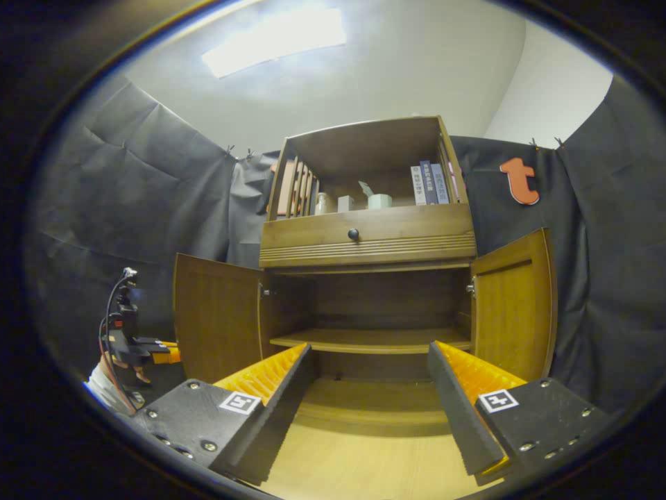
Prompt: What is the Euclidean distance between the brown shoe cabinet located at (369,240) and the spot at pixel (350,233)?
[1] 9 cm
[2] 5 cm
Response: [2]

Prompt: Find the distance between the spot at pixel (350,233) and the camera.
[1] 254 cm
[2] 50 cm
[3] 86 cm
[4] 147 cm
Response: [2]

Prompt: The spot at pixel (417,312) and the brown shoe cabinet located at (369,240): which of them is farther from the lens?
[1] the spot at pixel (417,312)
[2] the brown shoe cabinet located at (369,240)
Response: [1]

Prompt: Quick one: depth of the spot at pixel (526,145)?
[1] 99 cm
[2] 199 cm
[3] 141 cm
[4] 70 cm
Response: [4]

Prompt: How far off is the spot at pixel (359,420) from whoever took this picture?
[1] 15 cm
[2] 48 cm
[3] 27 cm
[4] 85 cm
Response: [2]

